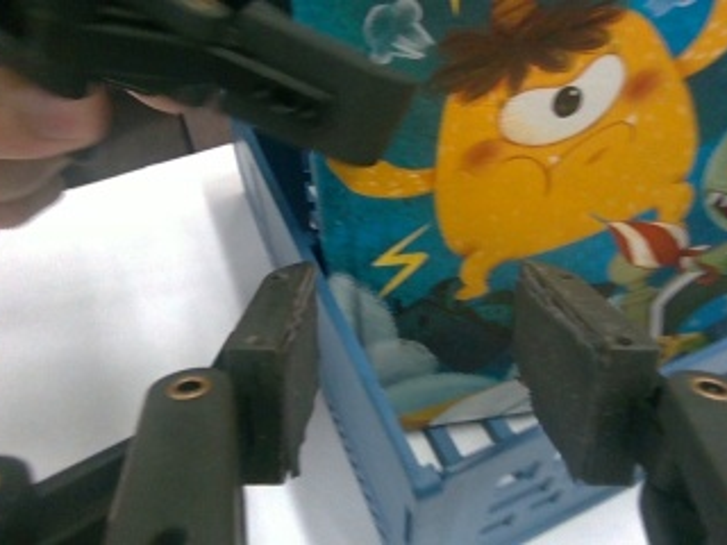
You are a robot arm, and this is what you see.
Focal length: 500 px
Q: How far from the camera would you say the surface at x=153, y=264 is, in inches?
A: 11.3 inches
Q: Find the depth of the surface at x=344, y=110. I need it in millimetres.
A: 110 millimetres
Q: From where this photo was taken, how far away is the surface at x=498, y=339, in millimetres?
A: 178 millimetres
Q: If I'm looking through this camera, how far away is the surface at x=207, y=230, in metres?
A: 0.307 metres
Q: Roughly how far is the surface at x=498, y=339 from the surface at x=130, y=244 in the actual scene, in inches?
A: 9.1 inches
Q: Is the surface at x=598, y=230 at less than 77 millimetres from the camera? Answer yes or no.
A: no
